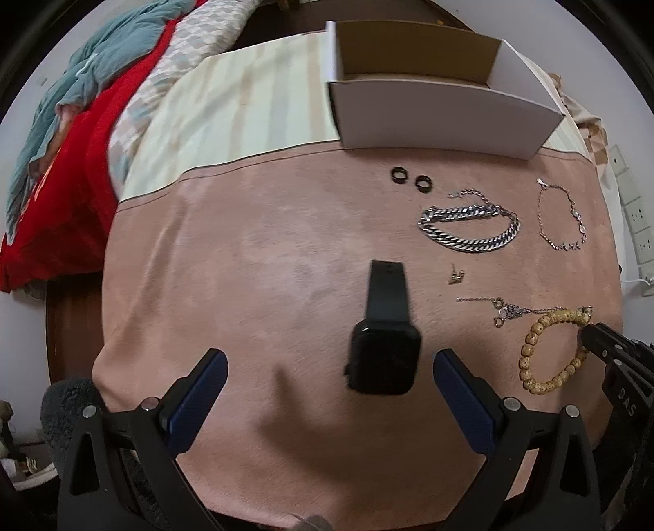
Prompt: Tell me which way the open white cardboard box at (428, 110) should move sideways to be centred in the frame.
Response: left

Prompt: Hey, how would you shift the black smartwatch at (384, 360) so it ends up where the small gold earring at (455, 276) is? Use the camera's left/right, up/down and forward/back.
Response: right 2.3 inches / up 1.5 inches / forward 1.8 inches

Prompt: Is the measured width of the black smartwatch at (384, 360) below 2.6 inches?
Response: yep

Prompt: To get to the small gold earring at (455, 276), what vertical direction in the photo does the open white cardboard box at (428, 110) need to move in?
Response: down

